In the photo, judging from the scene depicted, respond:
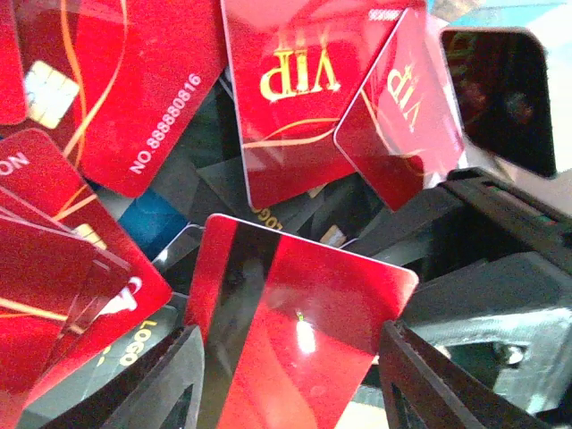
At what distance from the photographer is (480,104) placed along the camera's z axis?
0.342ft

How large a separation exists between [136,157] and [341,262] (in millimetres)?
54

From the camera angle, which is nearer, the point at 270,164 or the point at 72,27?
the point at 72,27

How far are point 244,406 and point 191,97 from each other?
3.31 inches

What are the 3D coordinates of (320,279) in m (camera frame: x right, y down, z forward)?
(0.007, 0.015, 0.086)

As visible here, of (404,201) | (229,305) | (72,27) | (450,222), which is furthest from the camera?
(404,201)

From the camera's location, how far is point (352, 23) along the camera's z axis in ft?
0.346

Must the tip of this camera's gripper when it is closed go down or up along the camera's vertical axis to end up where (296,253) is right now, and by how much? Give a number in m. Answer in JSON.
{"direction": "up", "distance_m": 0.026}

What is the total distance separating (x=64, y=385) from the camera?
0.090 meters

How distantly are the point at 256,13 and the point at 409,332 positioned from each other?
0.086 metres

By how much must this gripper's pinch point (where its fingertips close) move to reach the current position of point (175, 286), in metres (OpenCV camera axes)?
(-0.033, -0.015, 0.006)

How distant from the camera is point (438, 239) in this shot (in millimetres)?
125

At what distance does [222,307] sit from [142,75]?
0.058m

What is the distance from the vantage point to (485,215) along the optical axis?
114mm

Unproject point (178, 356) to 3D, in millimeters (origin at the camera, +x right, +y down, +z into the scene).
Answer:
(-25, 31, 78)

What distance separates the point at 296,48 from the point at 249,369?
0.088 m

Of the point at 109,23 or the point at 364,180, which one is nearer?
the point at 109,23

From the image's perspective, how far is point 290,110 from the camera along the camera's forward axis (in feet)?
0.327

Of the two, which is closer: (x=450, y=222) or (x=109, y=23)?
(x=109, y=23)

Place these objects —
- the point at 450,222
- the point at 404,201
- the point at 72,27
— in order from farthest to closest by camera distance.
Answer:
1. the point at 404,201
2. the point at 450,222
3. the point at 72,27

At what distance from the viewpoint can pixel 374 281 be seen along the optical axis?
0.085 meters

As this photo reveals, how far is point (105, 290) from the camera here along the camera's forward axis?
0.274ft

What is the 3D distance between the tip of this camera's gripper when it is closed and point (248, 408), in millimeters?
24

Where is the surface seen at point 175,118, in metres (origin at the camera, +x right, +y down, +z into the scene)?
(-0.027, -0.023, 0.083)

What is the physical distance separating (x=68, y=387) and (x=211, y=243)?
0.054 m

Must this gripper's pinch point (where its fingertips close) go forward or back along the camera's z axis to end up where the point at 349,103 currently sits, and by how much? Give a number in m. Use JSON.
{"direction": "forward", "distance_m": 0.017}

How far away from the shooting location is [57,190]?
0.237 ft
